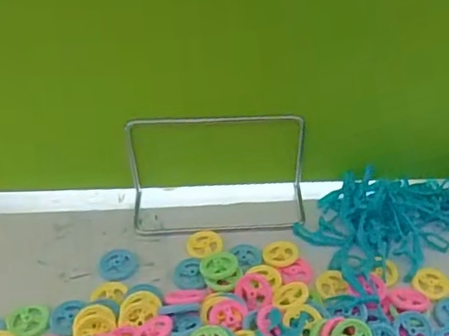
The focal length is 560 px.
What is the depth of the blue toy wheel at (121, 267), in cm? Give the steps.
Edges: (98, 265), (139, 265)
True size ≈ 3.2 cm
Apparent size = 139 - 98 = 41 px
Depth = focal length · true size / apparent size = 560 · 3.2 / 41 = 43.7 cm
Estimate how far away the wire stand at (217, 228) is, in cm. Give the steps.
Edges: (132, 177), (301, 173)
True size ≈ 14.4 cm
Apparent size = √((301 - 132)² + (177 - 173)²) = 169 px
Depth = focal length · true size / apparent size = 560 · 14.4 / 169 = 47.7 cm
